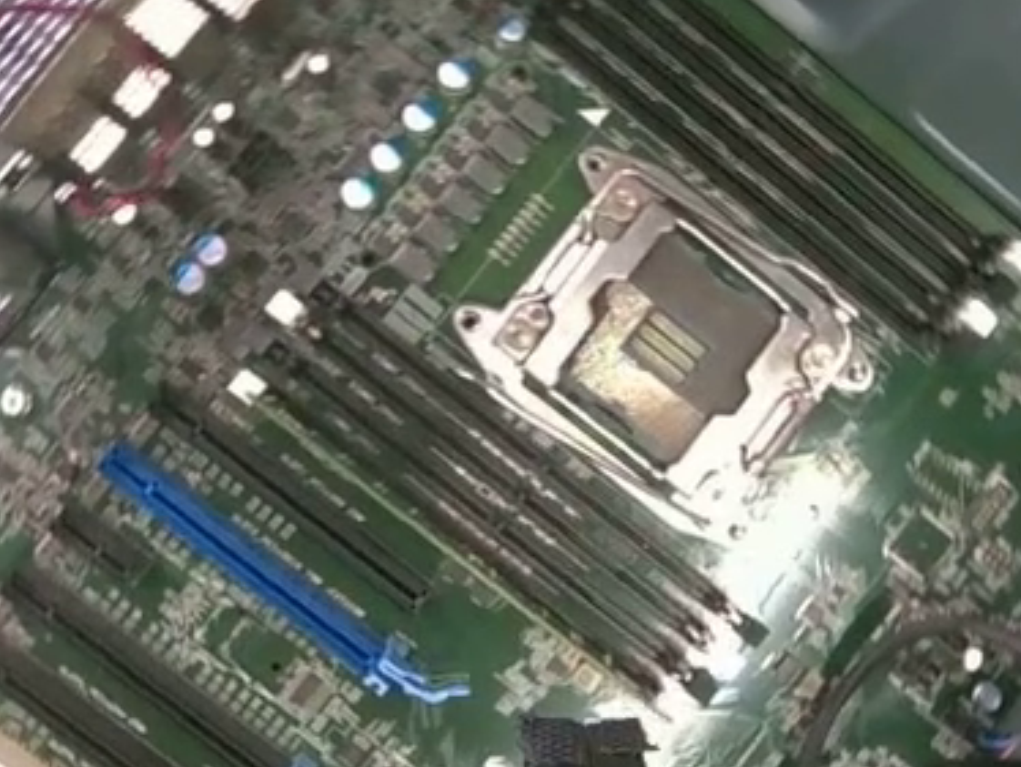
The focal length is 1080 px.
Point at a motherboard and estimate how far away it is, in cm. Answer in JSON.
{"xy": [530, 353], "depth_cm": 29.5}
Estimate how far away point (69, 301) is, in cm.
29.4
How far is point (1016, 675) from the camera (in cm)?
30.8
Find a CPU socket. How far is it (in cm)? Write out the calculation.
Position in the image: (664, 345)
Edge pixels: (553, 252), (788, 444)
Size in the image = sqrt((788 - 553)^2 + (444 - 252)^2) = 303 px
Physical size ≈ 8.5 cm
Distance from the camera = focal length * physical size / size in the image = 1080 * 8.5 / 303 = 30.3 cm
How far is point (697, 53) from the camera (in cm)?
30.2
